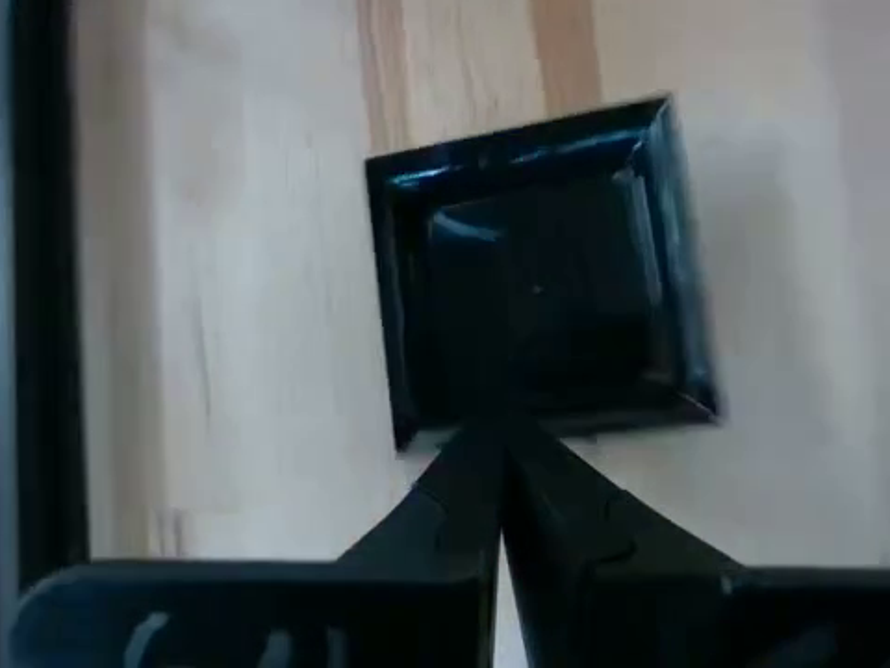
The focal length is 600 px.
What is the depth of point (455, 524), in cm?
6.4
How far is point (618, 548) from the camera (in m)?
0.060
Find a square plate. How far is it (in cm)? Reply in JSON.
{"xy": [536, 275], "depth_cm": 11.9}
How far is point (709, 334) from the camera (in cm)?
11.1
